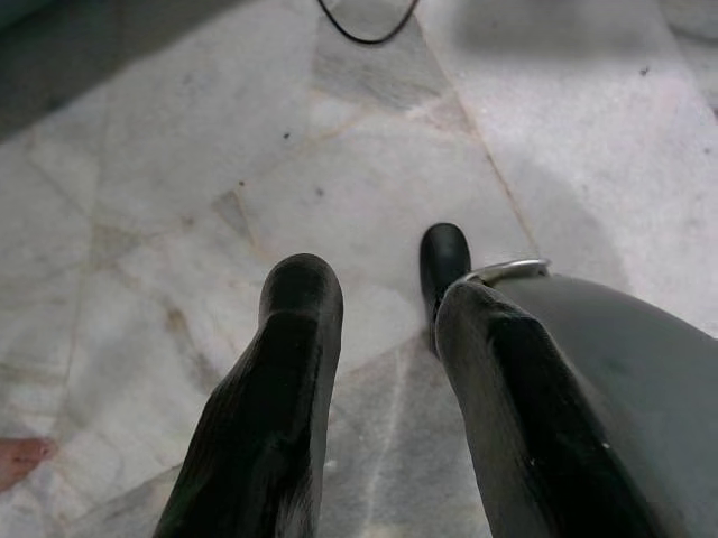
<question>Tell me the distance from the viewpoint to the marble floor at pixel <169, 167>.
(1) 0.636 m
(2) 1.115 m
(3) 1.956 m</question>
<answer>1</answer>
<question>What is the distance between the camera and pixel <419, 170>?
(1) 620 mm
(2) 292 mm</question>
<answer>1</answer>
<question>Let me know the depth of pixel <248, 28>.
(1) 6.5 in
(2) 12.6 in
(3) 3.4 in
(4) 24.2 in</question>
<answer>4</answer>
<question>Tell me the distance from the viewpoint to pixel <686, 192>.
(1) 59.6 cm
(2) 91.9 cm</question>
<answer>1</answer>
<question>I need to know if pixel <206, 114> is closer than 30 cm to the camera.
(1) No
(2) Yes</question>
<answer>1</answer>
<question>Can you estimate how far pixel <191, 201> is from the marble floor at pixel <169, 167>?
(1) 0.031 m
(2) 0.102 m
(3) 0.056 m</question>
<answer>3</answer>
